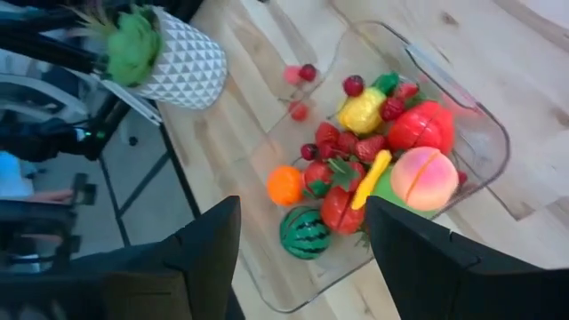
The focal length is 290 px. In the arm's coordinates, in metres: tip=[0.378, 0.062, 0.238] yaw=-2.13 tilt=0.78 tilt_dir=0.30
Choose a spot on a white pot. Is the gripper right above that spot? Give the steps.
White pot: at (164, 58)
Going straight down, the gripper lands at: (413, 201)
Offset right in the image ≈ -0.302 m
Offset up in the image ≈ 0.192 m
Image right, in the arm's axes = (cos(yaw), sin(yaw)) = (cos(-2.13), sin(-2.13)) = (-0.531, -0.848)
Image up, in the arm's axes = (-sin(yaw), cos(yaw)) = (0.848, -0.531)
Move = offset right × image right + offset up × image up = -0.302 × (-0.531, -0.848) + 0.192 × (0.848, -0.531) = (0.323, 0.154) m
Target = tip + move = (0.378, 0.062) + (0.323, 0.154) = (0.701, 0.216) m
Distance to move = √(0.323² + 0.154²) = 0.358 m
Lined up (within 0.02 m)? 0.358 ≥ 0.02, so no
